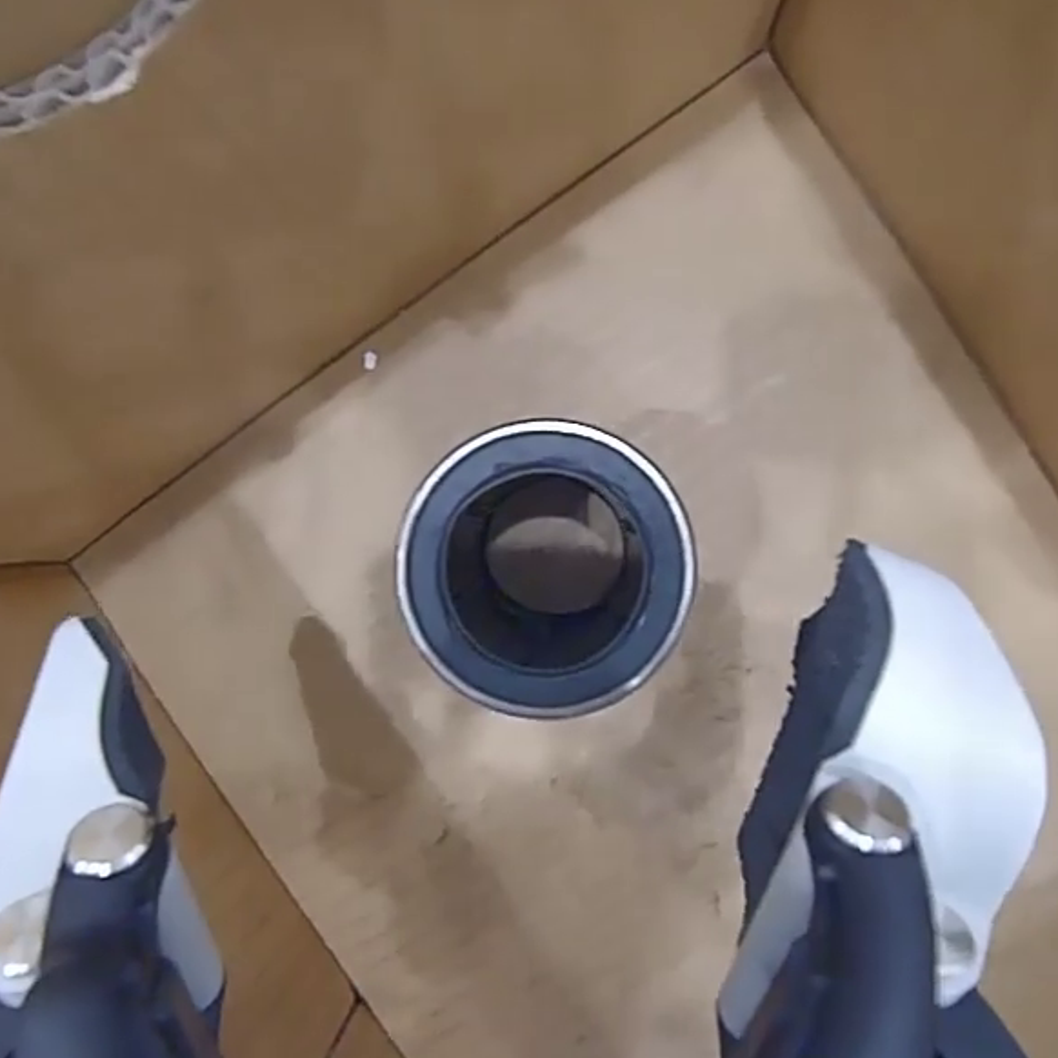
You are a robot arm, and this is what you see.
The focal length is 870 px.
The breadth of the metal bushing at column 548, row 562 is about 5.0 cm.
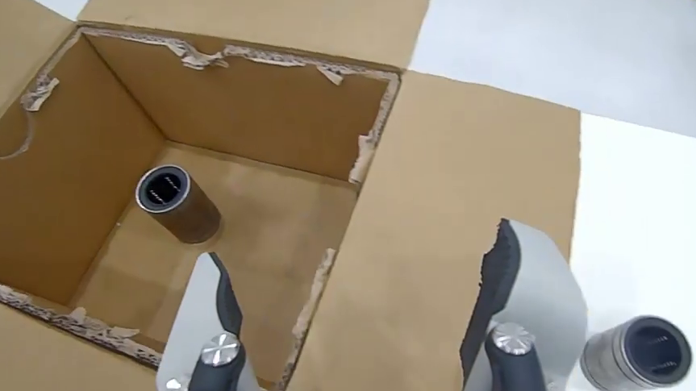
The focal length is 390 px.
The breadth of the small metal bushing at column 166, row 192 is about 4.7 cm.
